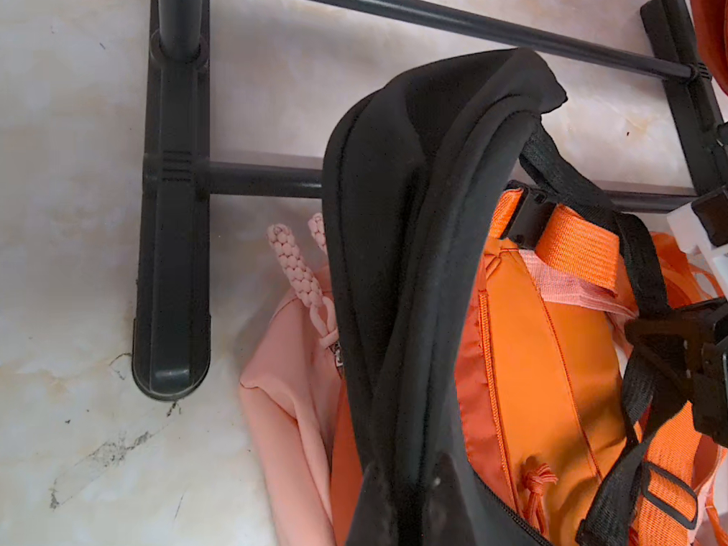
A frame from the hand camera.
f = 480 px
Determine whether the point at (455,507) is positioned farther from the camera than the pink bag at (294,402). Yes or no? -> no
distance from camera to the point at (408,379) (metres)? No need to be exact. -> About 0.09 m from the camera.
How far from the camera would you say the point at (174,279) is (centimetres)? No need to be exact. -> Approximately 27 cm.
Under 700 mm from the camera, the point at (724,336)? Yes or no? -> yes
